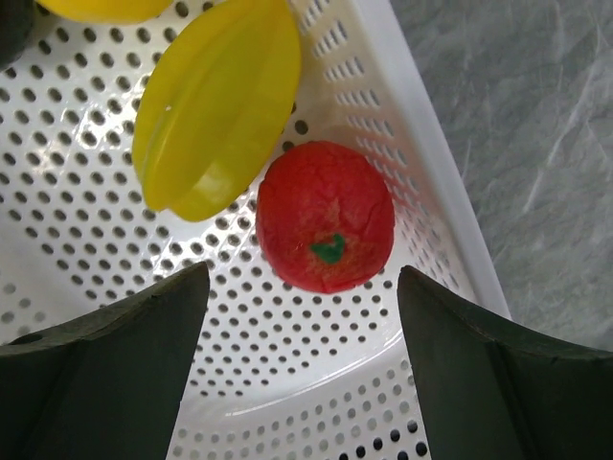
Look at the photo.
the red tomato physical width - 5.7 cm.
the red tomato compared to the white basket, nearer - The red tomato.
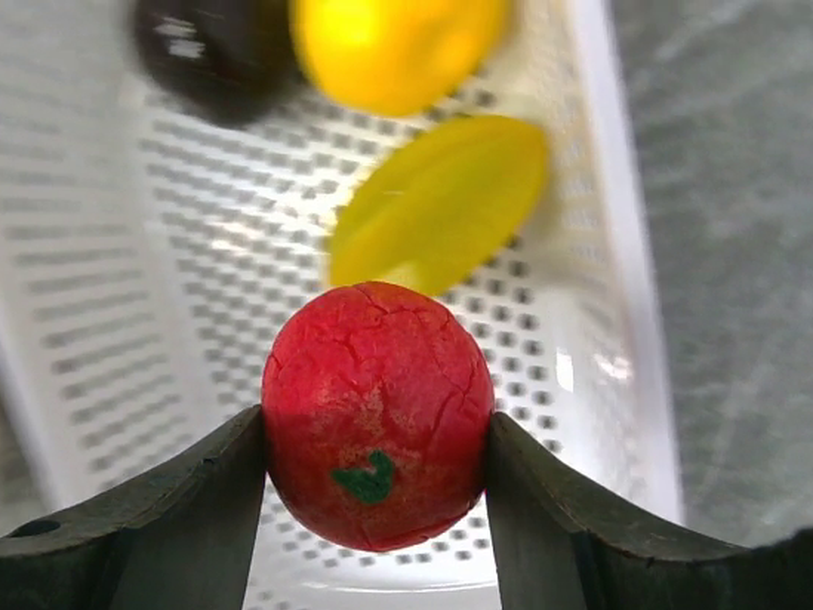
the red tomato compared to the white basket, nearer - The red tomato.
